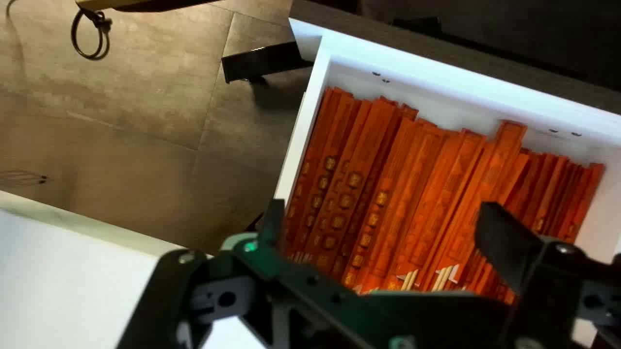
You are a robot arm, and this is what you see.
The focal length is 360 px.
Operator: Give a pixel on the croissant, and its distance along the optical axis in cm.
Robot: No croissant in view, so I can't say.
Operator: Where in the image do you see the drawer, and how far from the camera (in cm)?
Robot: column 437, row 73, 34.5 centimetres
